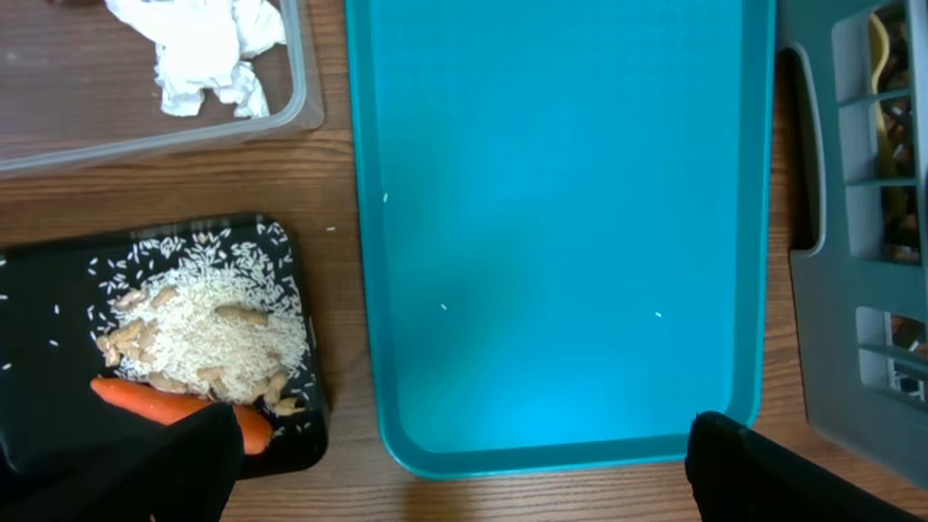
<question>If the hand keeps moving straight where it points, how far until the fingertips are level with the teal plastic tray near (561, 118)? Reply in plain English.</question>
<answer>Approximately 11.3 inches.</answer>
<question>Calculate the end-effector-frame translation, excluding approach, that aligns the gripper with the teal plastic tray near (561, 118). Reply in plain English.</question>
<answer>2.8 inches to the right and 0.6 inches up.</answer>
